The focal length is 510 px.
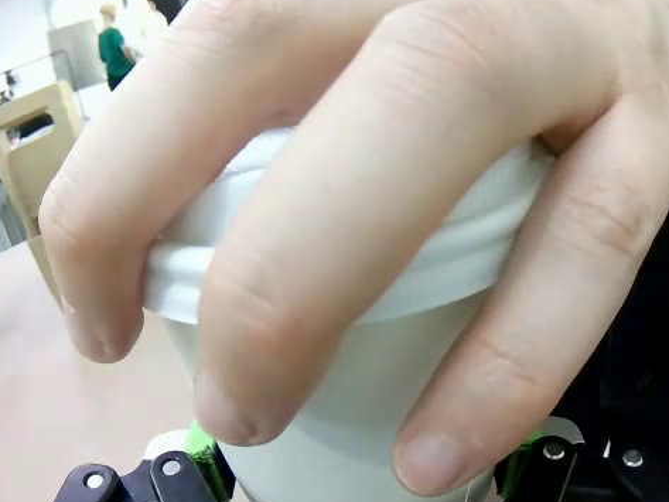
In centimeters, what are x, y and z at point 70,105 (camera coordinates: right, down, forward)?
(-29.9, -16.3, 51.4)

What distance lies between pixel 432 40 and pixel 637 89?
0.130 ft

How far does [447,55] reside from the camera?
6.0cm

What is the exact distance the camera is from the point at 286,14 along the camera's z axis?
0.071 m

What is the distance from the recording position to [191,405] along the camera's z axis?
329 millimetres

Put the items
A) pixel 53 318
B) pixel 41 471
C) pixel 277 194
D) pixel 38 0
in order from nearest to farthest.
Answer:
1. pixel 277 194
2. pixel 41 471
3. pixel 53 318
4. pixel 38 0

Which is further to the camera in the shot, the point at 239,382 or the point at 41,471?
the point at 41,471

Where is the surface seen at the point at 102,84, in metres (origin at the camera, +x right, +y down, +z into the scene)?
(-2.848, -2.031, 5.656)

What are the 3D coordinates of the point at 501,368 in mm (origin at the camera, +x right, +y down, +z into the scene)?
(24, 17, 70)

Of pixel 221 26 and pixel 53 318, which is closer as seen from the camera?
pixel 221 26

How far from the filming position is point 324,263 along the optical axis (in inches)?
2.45

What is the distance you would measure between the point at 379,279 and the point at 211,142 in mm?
31

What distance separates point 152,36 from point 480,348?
4.359 meters

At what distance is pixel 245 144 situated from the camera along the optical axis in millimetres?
77

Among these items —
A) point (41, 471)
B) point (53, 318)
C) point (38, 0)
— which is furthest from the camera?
point (38, 0)

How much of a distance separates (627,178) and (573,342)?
2.6 centimetres

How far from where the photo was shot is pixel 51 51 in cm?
515.1

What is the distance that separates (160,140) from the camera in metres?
0.070

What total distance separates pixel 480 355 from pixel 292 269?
0.031 meters

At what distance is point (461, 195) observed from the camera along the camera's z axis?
67mm

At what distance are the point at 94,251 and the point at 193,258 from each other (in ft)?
0.051

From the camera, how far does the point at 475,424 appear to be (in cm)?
7.1
